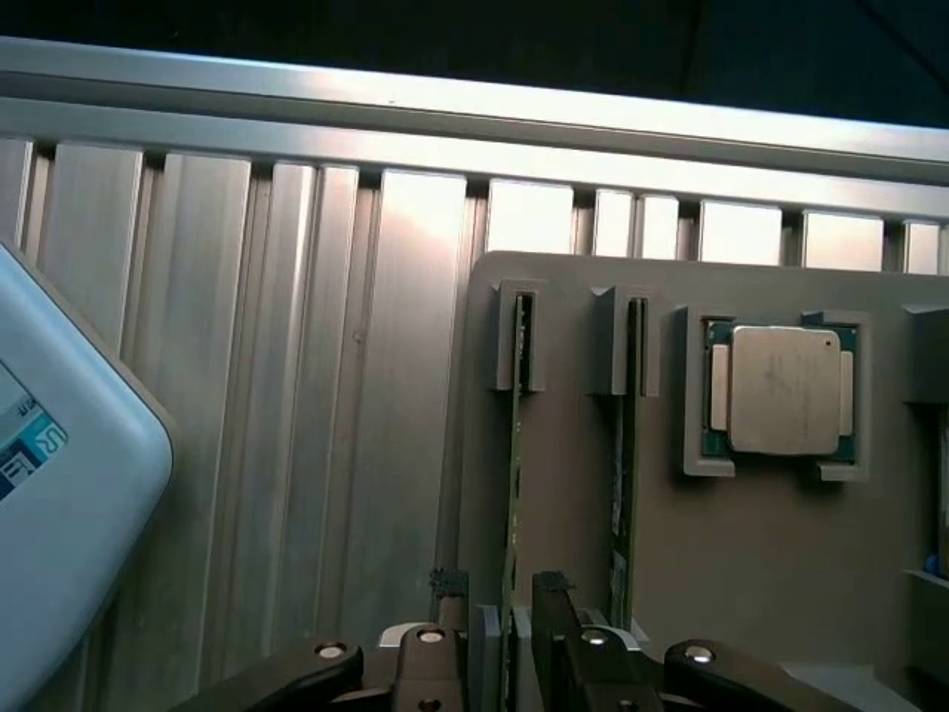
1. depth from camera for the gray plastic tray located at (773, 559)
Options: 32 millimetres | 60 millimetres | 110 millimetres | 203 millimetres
203 millimetres
